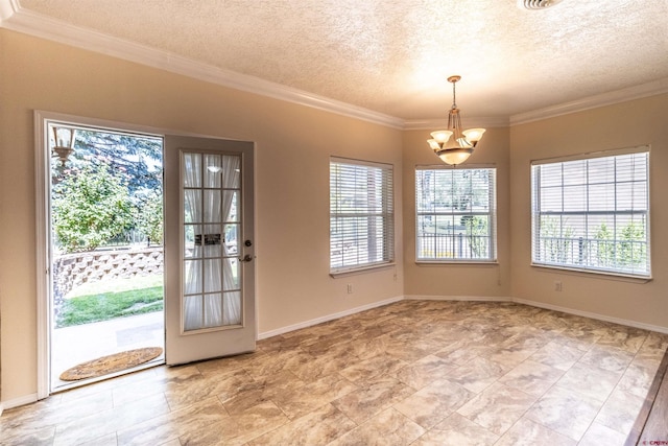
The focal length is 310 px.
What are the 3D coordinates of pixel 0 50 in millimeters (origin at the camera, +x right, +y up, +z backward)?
(-2360, 1219, -2176)

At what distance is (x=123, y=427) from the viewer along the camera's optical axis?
201 centimetres

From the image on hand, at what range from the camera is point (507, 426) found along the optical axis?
1.96 meters

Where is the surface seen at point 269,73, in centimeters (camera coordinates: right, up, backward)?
(-66, 154, -317)

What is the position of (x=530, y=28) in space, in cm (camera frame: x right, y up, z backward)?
(154, 152, -240)

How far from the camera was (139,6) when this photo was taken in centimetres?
215

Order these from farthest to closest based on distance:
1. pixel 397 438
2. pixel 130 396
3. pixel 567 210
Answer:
pixel 567 210, pixel 130 396, pixel 397 438

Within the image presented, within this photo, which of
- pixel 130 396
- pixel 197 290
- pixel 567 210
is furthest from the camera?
pixel 567 210

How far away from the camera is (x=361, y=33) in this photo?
96.6 inches

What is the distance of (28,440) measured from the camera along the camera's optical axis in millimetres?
1896

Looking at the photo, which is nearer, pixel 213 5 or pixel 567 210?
pixel 213 5

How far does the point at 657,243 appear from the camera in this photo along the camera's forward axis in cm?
350

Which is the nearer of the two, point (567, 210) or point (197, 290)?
point (197, 290)

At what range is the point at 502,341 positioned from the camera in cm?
327

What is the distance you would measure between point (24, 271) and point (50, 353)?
0.67 metres

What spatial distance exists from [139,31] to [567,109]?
490 centimetres

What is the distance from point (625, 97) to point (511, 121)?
1.24 metres

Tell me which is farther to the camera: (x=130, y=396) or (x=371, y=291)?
(x=371, y=291)

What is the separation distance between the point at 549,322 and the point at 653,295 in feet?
3.64

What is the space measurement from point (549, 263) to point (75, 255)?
7713 millimetres

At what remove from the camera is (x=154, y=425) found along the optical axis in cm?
202

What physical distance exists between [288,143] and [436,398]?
2903 mm

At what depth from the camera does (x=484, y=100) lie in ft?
13.0
